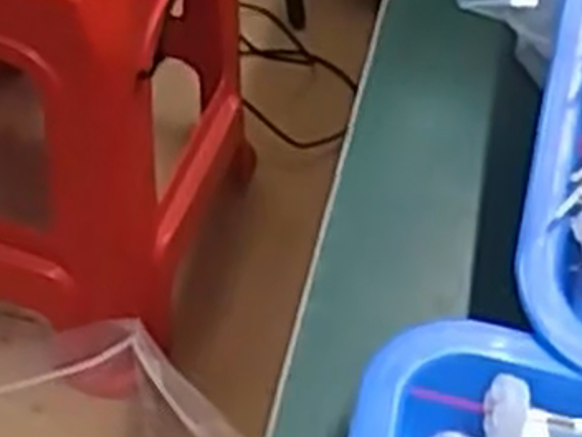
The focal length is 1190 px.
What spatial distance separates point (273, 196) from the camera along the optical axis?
142.4 centimetres

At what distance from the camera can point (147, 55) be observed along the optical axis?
0.997 metres

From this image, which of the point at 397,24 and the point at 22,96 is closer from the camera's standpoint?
the point at 397,24

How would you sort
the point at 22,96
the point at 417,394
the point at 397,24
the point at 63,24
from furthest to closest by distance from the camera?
1. the point at 22,96
2. the point at 63,24
3. the point at 397,24
4. the point at 417,394

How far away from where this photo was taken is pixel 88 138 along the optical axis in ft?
3.425

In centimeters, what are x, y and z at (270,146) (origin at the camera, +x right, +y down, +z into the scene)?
(-2.5, -8.7, 144.9)

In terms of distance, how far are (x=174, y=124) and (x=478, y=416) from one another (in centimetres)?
109.9

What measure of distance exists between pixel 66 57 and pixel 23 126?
0.463 m

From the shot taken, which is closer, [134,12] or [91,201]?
[134,12]

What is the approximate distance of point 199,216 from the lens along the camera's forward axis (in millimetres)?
1452

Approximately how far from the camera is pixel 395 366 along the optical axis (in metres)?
0.370

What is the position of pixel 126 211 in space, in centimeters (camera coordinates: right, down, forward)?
(-15.2, -0.7, 109.6)

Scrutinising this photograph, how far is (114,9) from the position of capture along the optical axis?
3.115 ft

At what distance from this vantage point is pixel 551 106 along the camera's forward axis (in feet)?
1.385

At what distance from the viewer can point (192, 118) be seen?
56.07 inches

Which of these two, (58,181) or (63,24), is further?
(58,181)

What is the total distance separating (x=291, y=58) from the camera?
5.245ft

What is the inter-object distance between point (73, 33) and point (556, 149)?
612mm

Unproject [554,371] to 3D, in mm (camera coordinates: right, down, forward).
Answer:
(82, 47, 383)

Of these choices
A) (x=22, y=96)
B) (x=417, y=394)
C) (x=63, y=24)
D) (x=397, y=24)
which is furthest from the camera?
(x=22, y=96)

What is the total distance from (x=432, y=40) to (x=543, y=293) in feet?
0.557

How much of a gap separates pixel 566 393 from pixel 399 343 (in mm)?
54

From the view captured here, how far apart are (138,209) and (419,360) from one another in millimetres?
740
